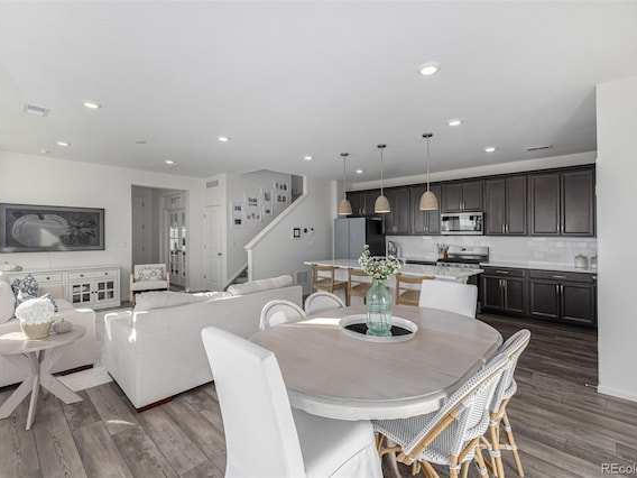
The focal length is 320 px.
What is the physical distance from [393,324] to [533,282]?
12.9 feet

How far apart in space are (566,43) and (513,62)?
0.31 m

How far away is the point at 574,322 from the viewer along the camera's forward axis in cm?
455

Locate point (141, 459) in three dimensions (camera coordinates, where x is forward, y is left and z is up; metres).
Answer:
(1.91, 1.07, -1.33)

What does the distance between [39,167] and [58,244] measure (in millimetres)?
1298

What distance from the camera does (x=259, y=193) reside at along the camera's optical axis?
291 inches

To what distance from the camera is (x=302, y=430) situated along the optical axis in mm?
1386

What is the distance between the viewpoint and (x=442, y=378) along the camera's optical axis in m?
1.34

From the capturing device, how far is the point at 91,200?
5.75 m

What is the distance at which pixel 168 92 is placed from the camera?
2.79 metres

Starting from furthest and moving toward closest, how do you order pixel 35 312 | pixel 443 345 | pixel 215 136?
pixel 215 136
pixel 35 312
pixel 443 345

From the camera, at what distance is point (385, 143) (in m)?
4.37

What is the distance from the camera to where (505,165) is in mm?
5806

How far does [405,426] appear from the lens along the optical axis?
1.47 metres

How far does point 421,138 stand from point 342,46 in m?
2.38

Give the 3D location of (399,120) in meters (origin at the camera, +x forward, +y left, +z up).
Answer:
(3.51, -0.90, 1.31)

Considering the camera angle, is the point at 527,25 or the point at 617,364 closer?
the point at 527,25

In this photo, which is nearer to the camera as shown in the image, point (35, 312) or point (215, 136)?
point (35, 312)

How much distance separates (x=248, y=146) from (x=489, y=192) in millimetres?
4131

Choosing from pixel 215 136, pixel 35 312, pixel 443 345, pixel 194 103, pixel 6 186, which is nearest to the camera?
pixel 443 345

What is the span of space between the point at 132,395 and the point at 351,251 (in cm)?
520

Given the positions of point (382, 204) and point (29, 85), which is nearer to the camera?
point (29, 85)

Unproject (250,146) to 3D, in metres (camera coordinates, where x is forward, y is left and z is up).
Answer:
(4.54, 0.97, 1.33)
